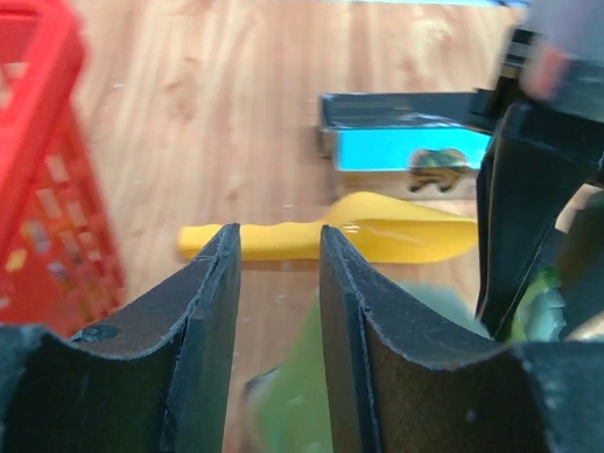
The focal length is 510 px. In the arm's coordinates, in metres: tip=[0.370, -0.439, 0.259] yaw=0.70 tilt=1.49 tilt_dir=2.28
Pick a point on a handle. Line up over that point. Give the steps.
Handle: at (286, 242)
Spot straight below the gripper: (296, 400)
Offset right in the image ≈ -0.005 m
Offset up in the image ≈ 0.104 m
Image right, in the arm's axes = (cos(yaw), sin(yaw)) = (cos(0.70), sin(0.70)) = (0.765, 0.644)
Image up, in the arm's axes = (-sin(yaw), cos(yaw)) = (-0.644, 0.765)
Move = offset right × image right + offset up × image up = -0.005 × (0.765, 0.644) + 0.104 × (-0.644, 0.765) = (-0.071, 0.076) m
Target = tip + move = (0.370, -0.439) + (-0.071, 0.076) = (0.299, -0.363) m
Distance to move = √((-0.071)² + 0.076²) = 0.104 m
Lined up to begin with (within 0.02 m)? 0.104 ≥ 0.02, so no
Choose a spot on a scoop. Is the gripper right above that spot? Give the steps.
Scoop: at (399, 231)
Spot straight below the gripper: (296, 400)
Offset right in the image ≈ 0.078 m
Offset up in the image ≈ 0.107 m
Image right, in the arm's axes = (cos(yaw), sin(yaw)) = (cos(0.70), sin(0.70)) = (0.765, 0.644)
Image up, in the arm's axes = (-sin(yaw), cos(yaw)) = (-0.644, 0.765)
Move = offset right × image right + offset up × image up = 0.078 × (0.765, 0.644) + 0.107 × (-0.644, 0.765) = (-0.009, 0.132) m
Target = tip + move = (0.370, -0.439) + (-0.009, 0.132) = (0.361, -0.307) m
Distance to move = √((-0.009)² + 0.132²) = 0.132 m
Lined up (within 0.02 m)? 0.132 ≥ 0.02, so no
